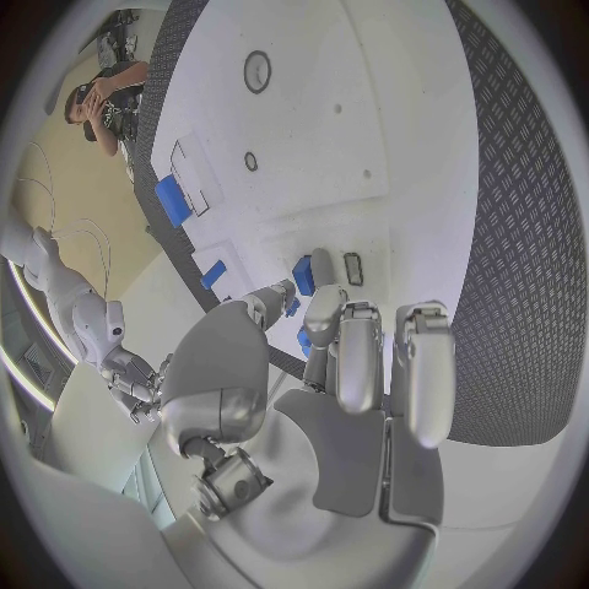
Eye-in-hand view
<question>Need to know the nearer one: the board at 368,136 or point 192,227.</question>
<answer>The board at 368,136</answer>
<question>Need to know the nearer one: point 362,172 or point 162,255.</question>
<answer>Point 362,172</answer>
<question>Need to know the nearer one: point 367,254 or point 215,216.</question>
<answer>Point 367,254</answer>
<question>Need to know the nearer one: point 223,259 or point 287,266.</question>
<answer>Point 287,266</answer>
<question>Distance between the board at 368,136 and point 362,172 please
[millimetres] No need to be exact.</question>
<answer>15 millimetres</answer>
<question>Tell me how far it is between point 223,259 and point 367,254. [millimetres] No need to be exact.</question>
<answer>182 millimetres</answer>
